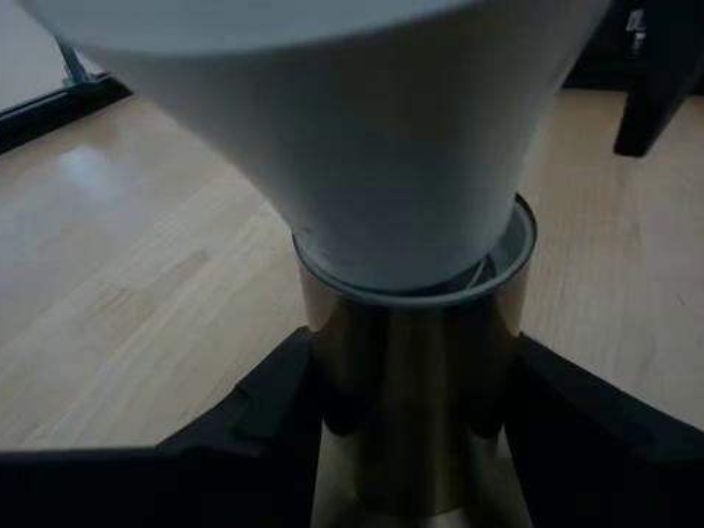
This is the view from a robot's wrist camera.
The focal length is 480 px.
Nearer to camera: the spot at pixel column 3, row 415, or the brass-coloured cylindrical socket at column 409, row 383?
The brass-coloured cylindrical socket at column 409, row 383
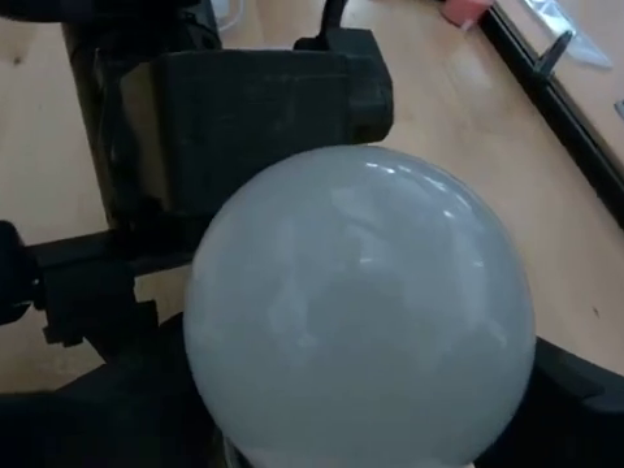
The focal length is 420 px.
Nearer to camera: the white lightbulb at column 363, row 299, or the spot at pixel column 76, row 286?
The white lightbulb at column 363, row 299
